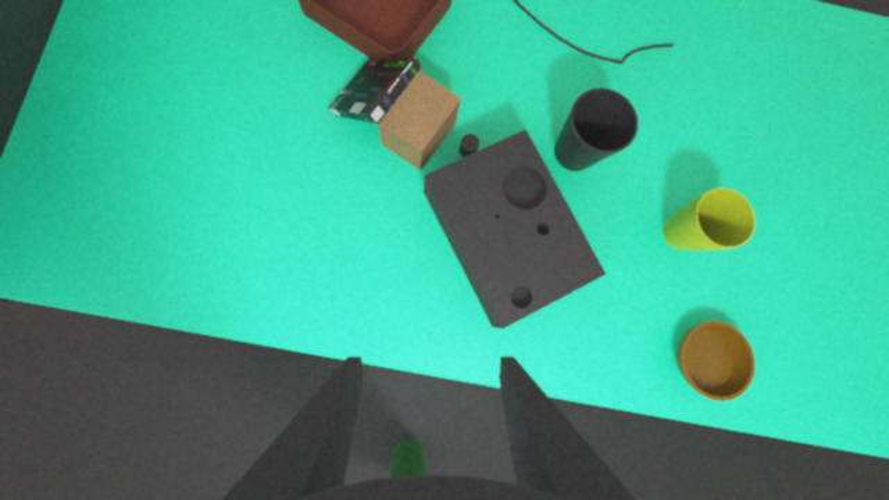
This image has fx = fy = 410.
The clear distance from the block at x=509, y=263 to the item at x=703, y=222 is 106 mm.
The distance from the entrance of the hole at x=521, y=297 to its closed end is 13 mm.
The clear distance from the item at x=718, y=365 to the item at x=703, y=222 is 80 mm.
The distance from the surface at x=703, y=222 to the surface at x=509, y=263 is 259 mm.
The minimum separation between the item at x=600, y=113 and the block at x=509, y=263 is 36 mm.
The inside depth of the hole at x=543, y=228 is 14 mm.
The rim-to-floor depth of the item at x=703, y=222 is 69 mm.
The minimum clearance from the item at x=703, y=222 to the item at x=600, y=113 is 94 mm.
